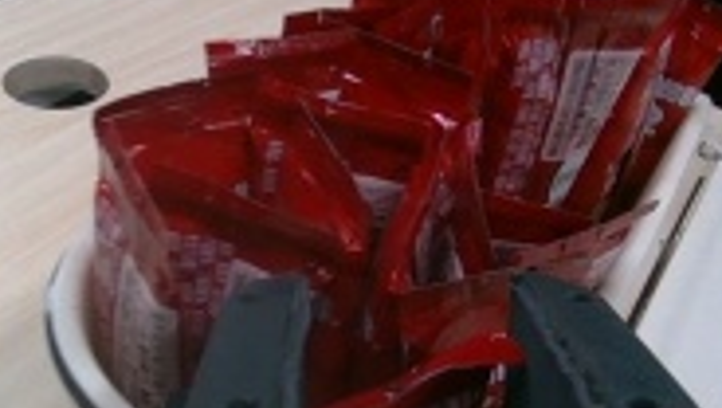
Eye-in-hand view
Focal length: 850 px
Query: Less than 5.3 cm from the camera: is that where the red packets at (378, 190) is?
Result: no
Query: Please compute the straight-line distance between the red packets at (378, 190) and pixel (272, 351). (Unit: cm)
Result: 5.2 cm
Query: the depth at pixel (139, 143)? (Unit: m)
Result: 0.117 m
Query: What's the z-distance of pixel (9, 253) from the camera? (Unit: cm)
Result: 31.4 cm
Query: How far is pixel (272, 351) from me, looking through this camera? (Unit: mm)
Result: 80 mm
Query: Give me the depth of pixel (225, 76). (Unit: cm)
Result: 13.2 cm
